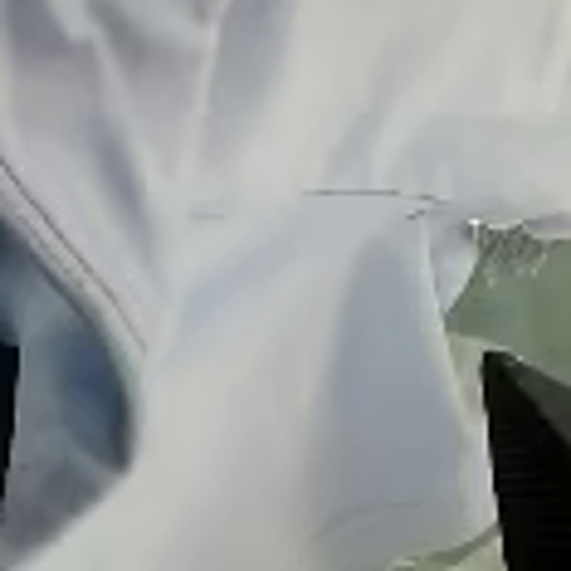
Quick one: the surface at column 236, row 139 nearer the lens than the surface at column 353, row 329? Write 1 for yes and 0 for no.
1

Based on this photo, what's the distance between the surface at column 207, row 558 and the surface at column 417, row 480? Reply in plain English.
The distance is about 7.4 cm.

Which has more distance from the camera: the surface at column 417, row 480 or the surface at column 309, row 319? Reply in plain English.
The more distant is the surface at column 417, row 480.

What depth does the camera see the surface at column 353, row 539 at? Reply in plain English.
Roughly 31.3 cm.

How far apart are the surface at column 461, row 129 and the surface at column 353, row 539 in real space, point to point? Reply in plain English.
Best guess: 11.3 cm.

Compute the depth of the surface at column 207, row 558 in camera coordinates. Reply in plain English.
Approximately 26.0 cm.

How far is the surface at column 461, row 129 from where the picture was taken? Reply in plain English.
I'd say 27.3 cm.

